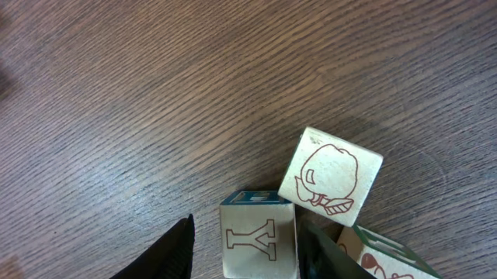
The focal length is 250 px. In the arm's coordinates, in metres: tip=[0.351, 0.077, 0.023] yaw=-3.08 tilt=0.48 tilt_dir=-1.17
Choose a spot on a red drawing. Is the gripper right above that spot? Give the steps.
Red drawing: pixel (259, 239)
Where the gripper would land: (247, 227)
Error right in the picture ~ 0.005 m
Error up in the picture ~ -0.004 m
Picture right, in the arm's axes = (cos(yaw), sin(yaw)) = (cos(-3.08), sin(-3.08)) = (-0.998, -0.062)
Picture up, in the arm's axes = (-sin(yaw), cos(yaw)) = (0.062, -0.998)
Move = error right * picture right + error up * picture up = 0.005 * (-0.998, -0.062) + (-0.004) * (0.062, -0.998) = (-0.005, 0.004) m
Goal = tip + move = (0.351, 0.077) + (-0.005, 0.004) = (0.346, 0.081) m
Distance to move = sqrt((-0.005)**2 + 0.004**2) = 0.006 m
Lined up (within 0.02 m)? 0.006 < 0.02, so yes
